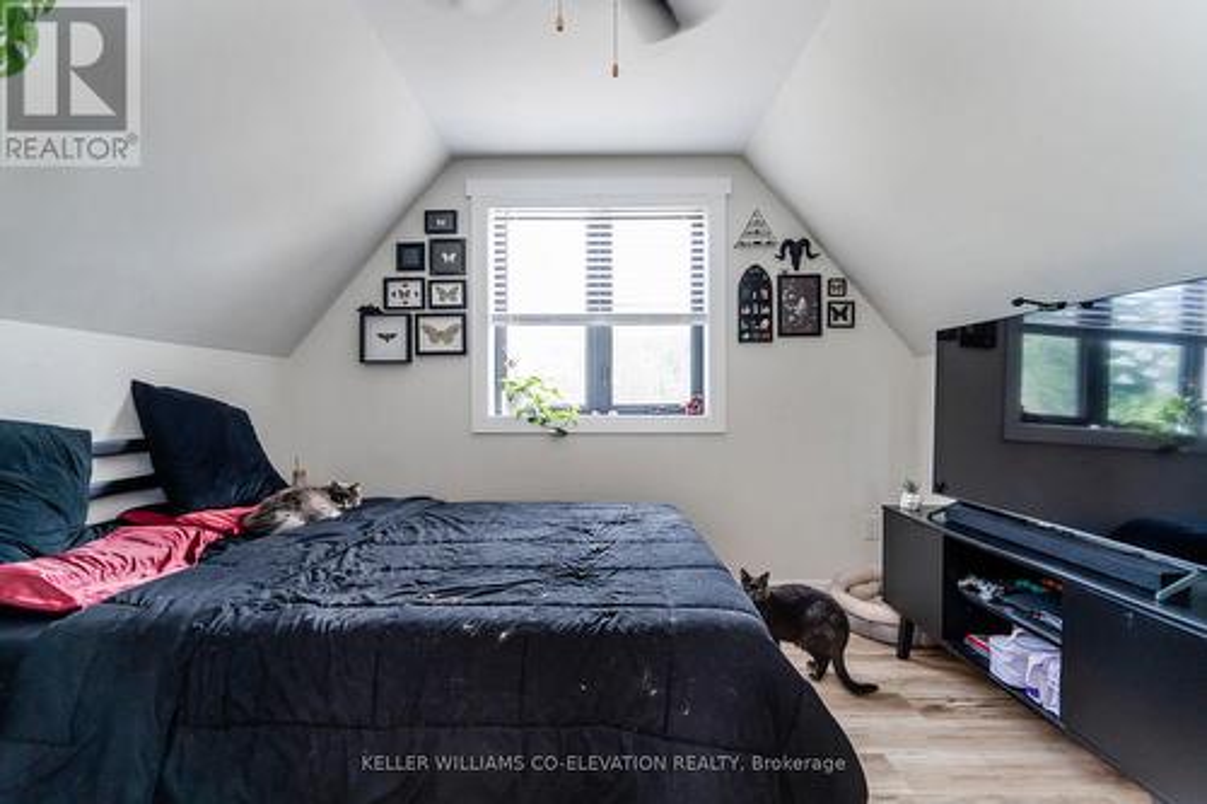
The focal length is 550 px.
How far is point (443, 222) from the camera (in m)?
3.279
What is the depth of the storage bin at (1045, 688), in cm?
179.1
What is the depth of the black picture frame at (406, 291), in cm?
328.9
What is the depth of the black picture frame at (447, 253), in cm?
328.7
